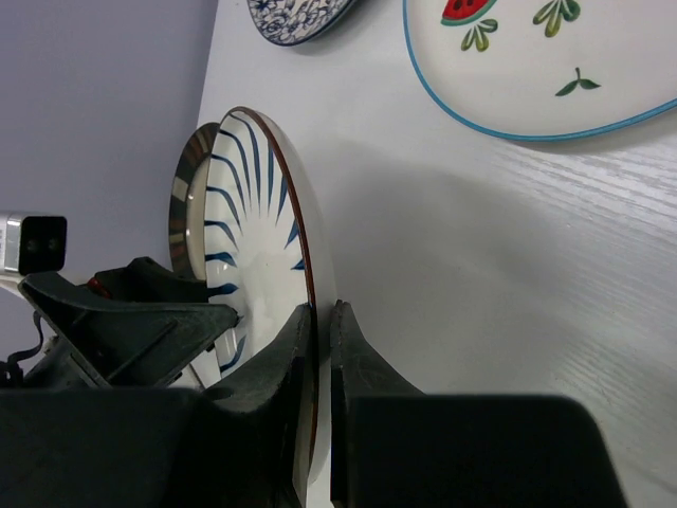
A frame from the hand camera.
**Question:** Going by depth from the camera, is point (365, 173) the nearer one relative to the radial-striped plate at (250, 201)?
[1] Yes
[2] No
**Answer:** 2

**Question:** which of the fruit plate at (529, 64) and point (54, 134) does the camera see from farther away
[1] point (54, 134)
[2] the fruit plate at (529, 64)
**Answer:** 1

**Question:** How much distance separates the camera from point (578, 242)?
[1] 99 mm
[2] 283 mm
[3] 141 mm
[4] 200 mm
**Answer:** 4

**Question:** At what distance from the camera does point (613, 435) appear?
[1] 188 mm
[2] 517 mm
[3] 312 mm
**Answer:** 1

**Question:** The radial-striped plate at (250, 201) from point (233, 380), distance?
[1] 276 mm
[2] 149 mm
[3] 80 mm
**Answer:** 2

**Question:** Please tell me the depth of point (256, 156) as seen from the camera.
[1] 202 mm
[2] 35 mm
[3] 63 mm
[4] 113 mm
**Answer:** 1

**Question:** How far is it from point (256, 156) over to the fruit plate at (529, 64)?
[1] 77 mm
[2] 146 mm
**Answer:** 2

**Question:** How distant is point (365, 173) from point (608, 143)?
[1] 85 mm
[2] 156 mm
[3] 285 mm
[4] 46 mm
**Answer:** 2

